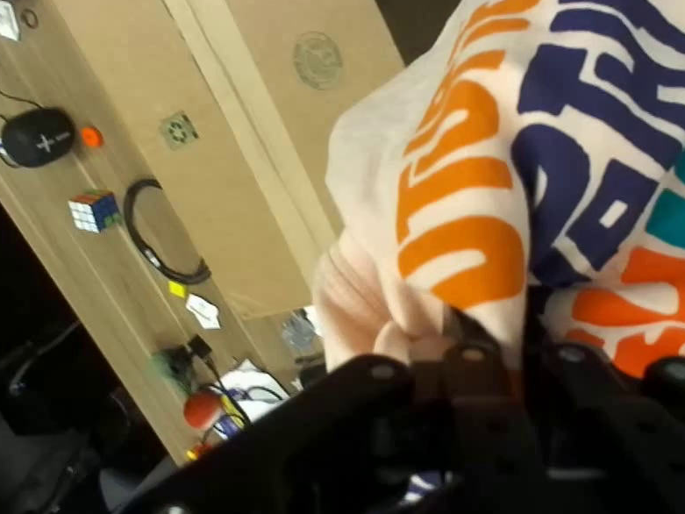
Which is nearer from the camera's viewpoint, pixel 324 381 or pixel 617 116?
pixel 324 381

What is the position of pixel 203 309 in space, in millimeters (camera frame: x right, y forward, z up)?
(-273, 1289, -103)

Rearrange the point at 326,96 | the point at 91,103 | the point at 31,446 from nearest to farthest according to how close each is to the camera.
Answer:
the point at 326,96 → the point at 91,103 → the point at 31,446

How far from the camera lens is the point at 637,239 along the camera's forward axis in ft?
0.512

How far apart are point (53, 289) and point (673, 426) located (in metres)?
2.954

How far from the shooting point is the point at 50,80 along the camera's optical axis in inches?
46.32

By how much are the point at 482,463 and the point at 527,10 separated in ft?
0.408

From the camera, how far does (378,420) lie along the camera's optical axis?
11.2cm

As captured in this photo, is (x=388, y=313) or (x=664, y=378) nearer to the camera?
(x=664, y=378)

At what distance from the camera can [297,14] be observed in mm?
554

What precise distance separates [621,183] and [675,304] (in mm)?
31

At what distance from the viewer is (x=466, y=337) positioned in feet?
0.459

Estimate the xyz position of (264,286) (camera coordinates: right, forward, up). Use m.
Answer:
(-0.090, 0.754, -0.034)

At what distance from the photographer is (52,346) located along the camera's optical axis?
2.977 m

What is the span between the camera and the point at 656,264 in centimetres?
15.4

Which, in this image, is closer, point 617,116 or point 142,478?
point 617,116

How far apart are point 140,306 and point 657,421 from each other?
1.390 m

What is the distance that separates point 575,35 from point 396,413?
105mm

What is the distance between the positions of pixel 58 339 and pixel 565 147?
3.183 metres

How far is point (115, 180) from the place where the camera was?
1229mm

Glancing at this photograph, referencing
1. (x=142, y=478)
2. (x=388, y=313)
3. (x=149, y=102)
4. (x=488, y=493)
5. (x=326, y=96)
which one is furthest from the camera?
(x=142, y=478)

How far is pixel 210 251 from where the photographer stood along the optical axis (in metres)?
0.772

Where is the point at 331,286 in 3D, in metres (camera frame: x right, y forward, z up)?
(-0.003, 0.177, -0.008)
